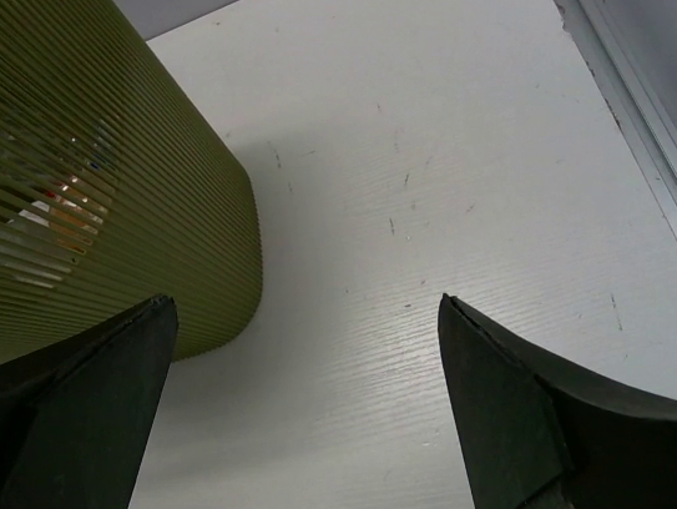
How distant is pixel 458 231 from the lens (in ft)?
1.271

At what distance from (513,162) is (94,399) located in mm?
365

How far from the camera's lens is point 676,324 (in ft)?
1.053

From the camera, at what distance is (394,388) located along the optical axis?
36.2cm

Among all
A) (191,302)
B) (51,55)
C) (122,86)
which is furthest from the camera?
(191,302)

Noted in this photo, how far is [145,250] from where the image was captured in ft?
0.897

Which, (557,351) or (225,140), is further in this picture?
(225,140)

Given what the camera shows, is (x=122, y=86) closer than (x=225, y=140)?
Yes

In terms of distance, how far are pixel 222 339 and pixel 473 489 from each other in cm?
31.7

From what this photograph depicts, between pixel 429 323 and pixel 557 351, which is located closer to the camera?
pixel 557 351

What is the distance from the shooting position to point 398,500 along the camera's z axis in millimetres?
336

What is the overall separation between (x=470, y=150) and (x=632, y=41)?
168 millimetres

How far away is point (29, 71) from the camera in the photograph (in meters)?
0.197

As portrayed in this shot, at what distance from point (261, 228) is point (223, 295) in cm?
9.5

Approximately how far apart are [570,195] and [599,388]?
1.065 feet

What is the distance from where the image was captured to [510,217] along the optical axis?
14.89 inches

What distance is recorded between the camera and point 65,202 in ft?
0.728

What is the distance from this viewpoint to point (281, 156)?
18.20 inches

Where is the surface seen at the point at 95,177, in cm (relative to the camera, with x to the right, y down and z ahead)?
(-11.8, -3.7, 23.2)

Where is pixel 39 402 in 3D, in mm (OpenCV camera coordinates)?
(-49, 24, 79)

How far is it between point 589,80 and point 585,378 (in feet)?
1.263

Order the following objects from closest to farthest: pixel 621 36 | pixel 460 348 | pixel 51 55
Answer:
pixel 460 348
pixel 51 55
pixel 621 36

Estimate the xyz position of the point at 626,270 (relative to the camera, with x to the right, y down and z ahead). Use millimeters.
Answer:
(200, 11, 341)
